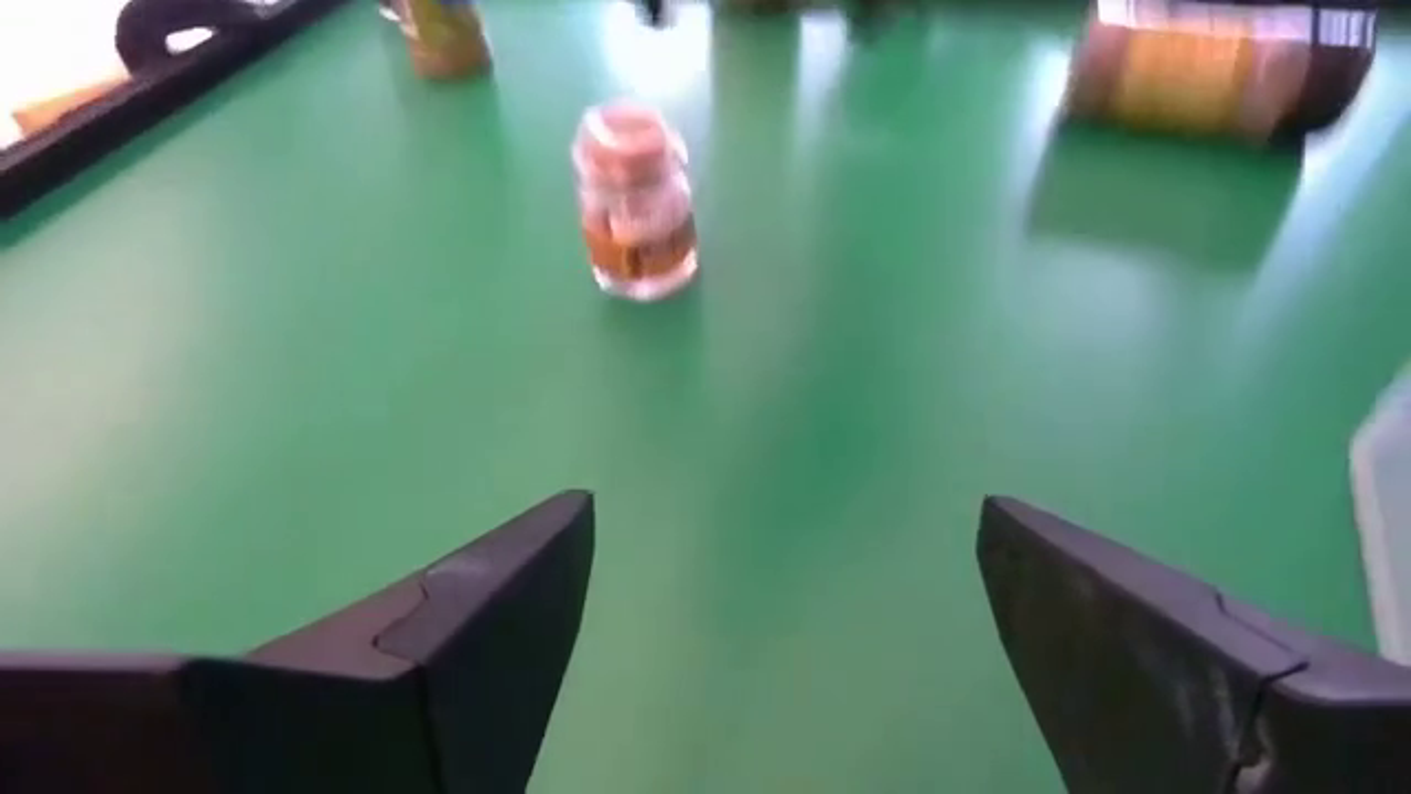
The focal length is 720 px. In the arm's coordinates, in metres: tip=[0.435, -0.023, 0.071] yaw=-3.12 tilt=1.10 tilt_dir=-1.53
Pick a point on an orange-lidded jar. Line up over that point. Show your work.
Orange-lidded jar: pixel (633, 201)
Going straight down, the gripper lands at: (771, 712)
Error right in the picture: about -0.038 m
Error up in the picture: about 0.149 m
Picture right, in the arm's axes = (cos(yaw), sin(yaw)) = (cos(-3.12), sin(-3.12)) = (-1.000, -0.022)
Picture up, in the arm's axes = (-sin(yaw), cos(yaw)) = (0.022, -1.000)
Move = error right * picture right + error up * picture up = -0.038 * (-1.000, -0.022) + 0.149 * (0.022, -1.000) = (0.041, -0.148) m
Goal = tip + move = (0.435, -0.023) + (0.041, -0.148) = (0.476, -0.171) m
Length of the move = sqrt(0.041^2 + (-0.148)^2) = 0.154 m
Lined up to begin with (within 0.02 m)? 0.154 >= 0.02, so no
